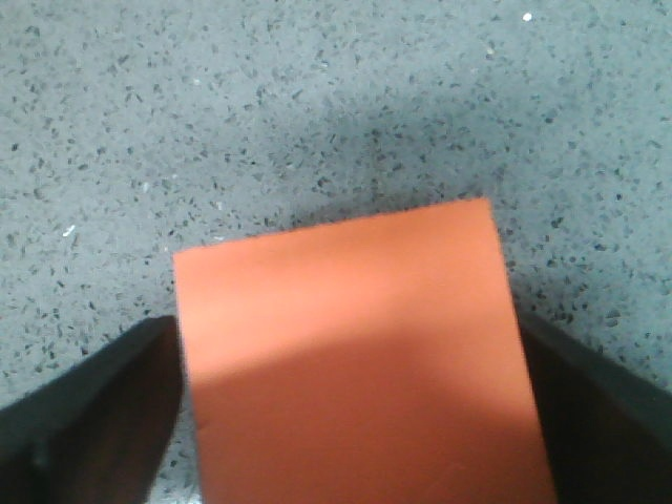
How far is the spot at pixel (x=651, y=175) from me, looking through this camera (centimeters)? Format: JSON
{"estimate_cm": 16.0}
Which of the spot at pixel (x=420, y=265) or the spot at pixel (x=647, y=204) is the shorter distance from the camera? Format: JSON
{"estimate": "spot at pixel (x=420, y=265)"}
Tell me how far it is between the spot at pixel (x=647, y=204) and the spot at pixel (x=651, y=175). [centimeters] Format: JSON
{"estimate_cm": 0.9}
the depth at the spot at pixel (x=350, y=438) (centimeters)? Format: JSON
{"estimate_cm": 8.6}
